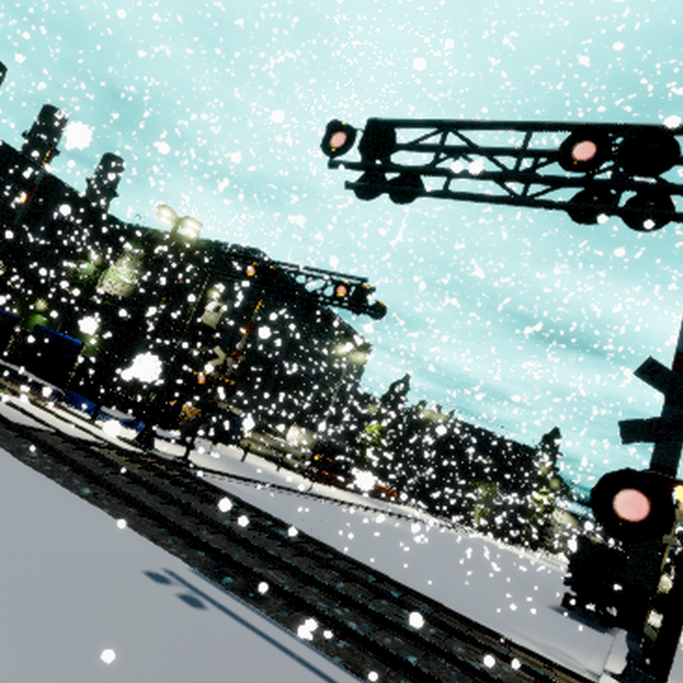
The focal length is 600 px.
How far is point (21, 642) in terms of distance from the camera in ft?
18.9

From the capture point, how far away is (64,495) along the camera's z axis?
39.3ft

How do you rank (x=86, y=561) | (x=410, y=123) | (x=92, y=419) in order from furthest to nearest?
(x=92, y=419), (x=410, y=123), (x=86, y=561)

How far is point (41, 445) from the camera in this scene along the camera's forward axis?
14905 mm

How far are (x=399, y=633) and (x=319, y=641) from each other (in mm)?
2710

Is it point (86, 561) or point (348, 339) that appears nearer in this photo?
point (86, 561)

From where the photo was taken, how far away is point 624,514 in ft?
21.8

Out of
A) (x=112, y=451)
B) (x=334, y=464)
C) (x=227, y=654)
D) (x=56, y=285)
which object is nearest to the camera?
(x=227, y=654)

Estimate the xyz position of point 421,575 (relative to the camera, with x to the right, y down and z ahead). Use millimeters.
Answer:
(2713, 8519, 22220)

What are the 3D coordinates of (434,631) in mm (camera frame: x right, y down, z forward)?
(1982, 6569, 13884)

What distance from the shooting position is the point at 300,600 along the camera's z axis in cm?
1086

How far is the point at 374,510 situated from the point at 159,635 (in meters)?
36.5

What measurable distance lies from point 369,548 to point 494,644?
888 centimetres

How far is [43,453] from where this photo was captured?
14.5 m

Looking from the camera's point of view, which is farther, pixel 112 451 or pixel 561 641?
pixel 561 641

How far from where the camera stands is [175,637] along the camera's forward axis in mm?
7614

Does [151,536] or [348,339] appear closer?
[151,536]

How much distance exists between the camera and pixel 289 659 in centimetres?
863

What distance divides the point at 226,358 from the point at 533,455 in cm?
6382

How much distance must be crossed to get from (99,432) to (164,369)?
18.7 meters

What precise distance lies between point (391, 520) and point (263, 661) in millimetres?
35045

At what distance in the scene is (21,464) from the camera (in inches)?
515

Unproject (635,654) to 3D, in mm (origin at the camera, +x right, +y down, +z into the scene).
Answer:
(2834, 3097, 6373)
